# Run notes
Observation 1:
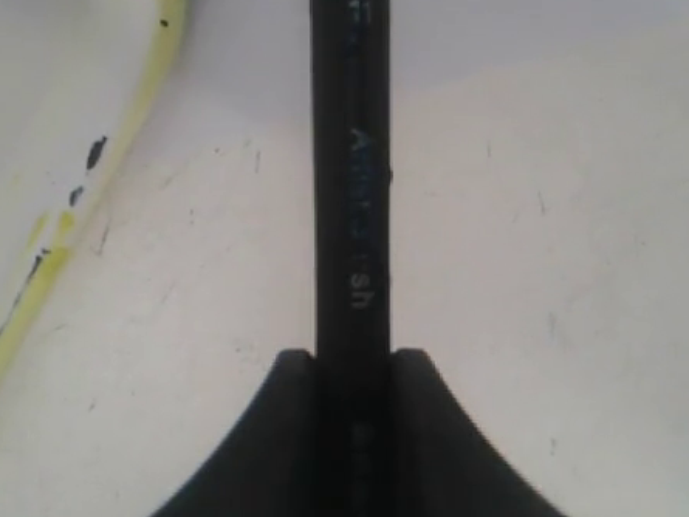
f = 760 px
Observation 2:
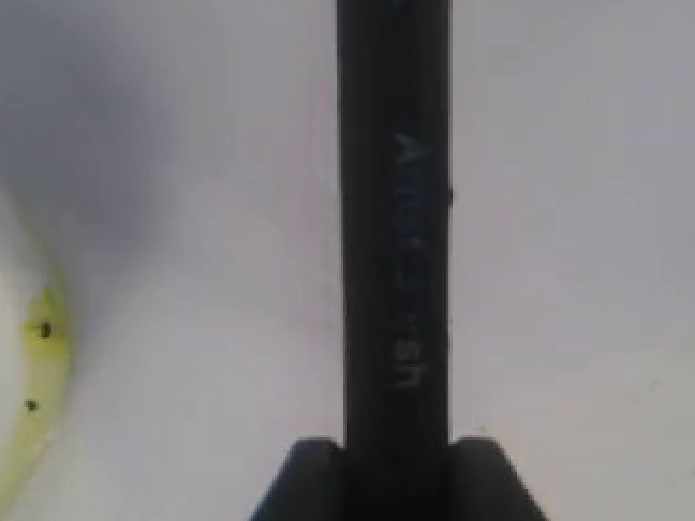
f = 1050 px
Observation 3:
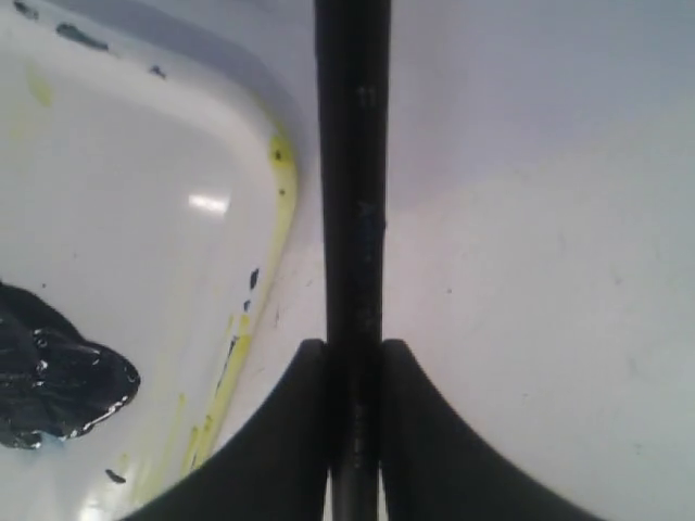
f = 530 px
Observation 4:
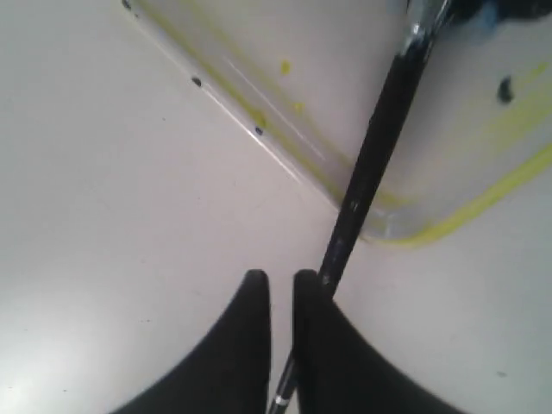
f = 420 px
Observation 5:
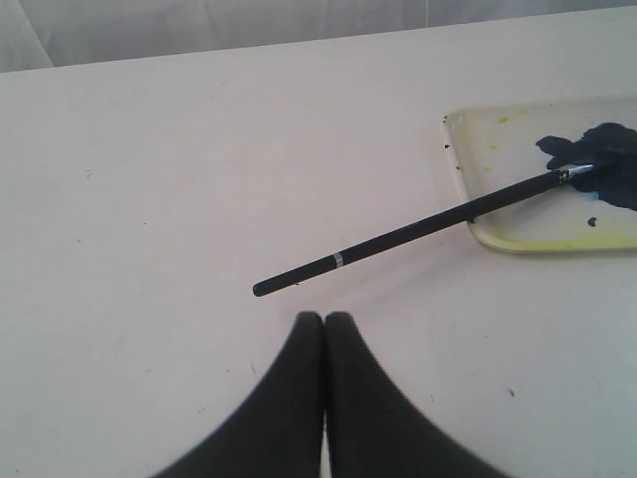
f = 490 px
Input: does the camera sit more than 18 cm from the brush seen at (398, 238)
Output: yes
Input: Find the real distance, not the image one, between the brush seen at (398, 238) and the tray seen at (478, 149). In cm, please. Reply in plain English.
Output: Best guess: 14.5 cm.
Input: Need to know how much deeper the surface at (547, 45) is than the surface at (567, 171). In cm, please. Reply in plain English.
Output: 21.2 cm farther.
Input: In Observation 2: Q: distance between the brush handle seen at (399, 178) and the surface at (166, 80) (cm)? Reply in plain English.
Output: About 6.0 cm.
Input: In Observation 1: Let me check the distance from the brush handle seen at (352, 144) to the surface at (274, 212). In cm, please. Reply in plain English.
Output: About 8.3 cm, straight-line.
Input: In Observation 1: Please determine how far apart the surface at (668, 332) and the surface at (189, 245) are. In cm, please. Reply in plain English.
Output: Around 13.3 cm, point to point.
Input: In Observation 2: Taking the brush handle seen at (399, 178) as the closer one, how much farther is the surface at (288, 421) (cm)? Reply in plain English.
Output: By about 6.6 cm.
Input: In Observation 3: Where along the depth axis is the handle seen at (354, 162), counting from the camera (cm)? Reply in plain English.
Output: Maybe 8.6 cm.
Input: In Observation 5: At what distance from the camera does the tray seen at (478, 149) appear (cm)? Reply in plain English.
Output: 41.7 cm from the camera.
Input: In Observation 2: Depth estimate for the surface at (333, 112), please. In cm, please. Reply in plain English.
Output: 14.7 cm or so.
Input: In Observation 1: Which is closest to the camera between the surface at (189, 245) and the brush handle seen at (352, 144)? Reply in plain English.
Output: That's the brush handle seen at (352, 144).
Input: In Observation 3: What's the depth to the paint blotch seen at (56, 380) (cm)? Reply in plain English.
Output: The paint blotch seen at (56, 380) sits about 20.0 cm away.
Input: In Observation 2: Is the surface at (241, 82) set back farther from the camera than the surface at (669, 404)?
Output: no
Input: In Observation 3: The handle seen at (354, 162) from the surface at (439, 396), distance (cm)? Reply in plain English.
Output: They're about 4.3 cm apart.
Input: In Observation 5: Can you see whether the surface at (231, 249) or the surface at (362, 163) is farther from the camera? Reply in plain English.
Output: It would be the surface at (362, 163).
